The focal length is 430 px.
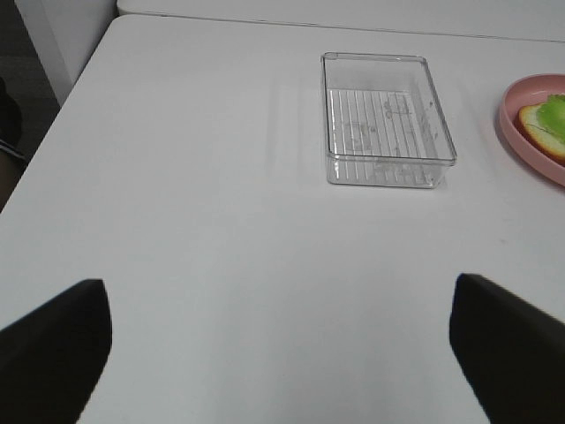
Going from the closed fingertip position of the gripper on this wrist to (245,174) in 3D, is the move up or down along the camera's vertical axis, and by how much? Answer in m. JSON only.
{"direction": "up", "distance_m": 0.052}

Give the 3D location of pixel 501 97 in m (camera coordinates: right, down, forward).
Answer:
(0.276, -0.119, 0.549)

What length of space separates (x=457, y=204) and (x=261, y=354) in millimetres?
265

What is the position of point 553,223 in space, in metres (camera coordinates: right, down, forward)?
(0.284, 0.033, 0.460)

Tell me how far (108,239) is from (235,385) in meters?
0.184

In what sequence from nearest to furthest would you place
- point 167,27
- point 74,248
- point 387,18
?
point 74,248 → point 167,27 → point 387,18

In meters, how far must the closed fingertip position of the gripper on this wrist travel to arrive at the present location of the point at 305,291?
0.278

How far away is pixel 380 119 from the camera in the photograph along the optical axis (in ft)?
1.824

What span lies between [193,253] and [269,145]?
0.551 ft

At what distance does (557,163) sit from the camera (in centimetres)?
49.5

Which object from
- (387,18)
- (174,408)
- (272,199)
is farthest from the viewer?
(387,18)

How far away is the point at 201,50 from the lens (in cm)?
63.4

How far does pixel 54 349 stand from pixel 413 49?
0.673m

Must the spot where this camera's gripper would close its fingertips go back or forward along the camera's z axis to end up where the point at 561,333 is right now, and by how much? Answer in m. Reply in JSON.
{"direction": "back", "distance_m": 0.034}

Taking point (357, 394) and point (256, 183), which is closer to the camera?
point (357, 394)

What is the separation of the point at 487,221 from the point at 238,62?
15.18 inches

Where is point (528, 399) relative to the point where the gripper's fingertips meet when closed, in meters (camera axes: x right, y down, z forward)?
(0.050, 0.010, -0.031)

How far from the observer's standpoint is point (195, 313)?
0.374 metres

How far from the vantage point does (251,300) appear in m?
0.384

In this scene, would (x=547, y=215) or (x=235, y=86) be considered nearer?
(x=547, y=215)

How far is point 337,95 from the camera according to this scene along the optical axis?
58.4 cm

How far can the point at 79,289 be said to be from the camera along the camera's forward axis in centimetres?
10.7

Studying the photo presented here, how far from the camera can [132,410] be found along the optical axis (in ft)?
1.058

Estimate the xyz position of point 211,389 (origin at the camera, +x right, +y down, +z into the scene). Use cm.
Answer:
(-5.3, 15.0, 33.4)

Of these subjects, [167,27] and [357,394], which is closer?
[357,394]

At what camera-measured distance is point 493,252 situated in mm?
432

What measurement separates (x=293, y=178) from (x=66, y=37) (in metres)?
0.342
